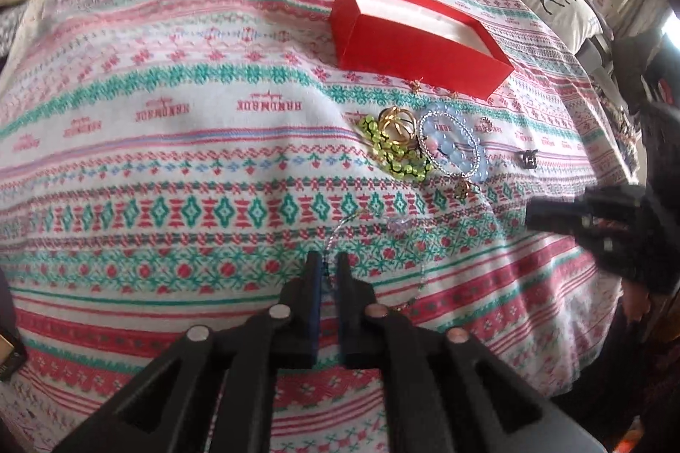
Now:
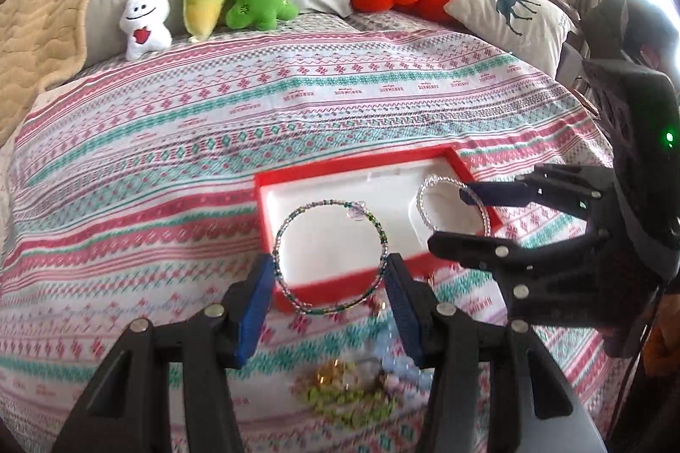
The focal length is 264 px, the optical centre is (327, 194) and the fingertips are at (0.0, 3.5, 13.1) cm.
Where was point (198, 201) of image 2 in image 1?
out of view
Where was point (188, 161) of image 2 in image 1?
out of view
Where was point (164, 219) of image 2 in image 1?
out of view
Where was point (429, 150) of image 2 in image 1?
[464, 15]
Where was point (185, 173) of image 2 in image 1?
out of view
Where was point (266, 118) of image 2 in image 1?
out of view
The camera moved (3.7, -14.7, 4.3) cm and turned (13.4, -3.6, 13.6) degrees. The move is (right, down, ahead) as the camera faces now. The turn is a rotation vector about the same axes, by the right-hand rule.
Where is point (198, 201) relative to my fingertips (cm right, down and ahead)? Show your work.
Match in image 1: out of view, so can't triangulate
Estimated depth ≈ 21.5 cm
Right of the camera ≈ -11.6 cm
Down from the camera ≈ 0.6 cm
From the fingertips = (right, down, depth) - fingertips = (-11.6, 0.6, 21.5) - (0.0, 3.5, 13.1) = (-11.6, -2.9, 8.4) cm
Is that point where the fingertips would close? no
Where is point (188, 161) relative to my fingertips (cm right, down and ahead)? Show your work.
Match in image 1: out of view, so can't triangulate
Estimated depth ≈ 24.1 cm
Right of the camera ≈ -14.2 cm
Down from the camera ≈ -3.4 cm
From the fingertips = (right, down, depth) - fingertips = (-14.2, -3.4, 24.1) - (0.0, 3.5, 13.1) = (-14.2, -6.9, 11.0) cm
Is that point where the fingertips would close? no
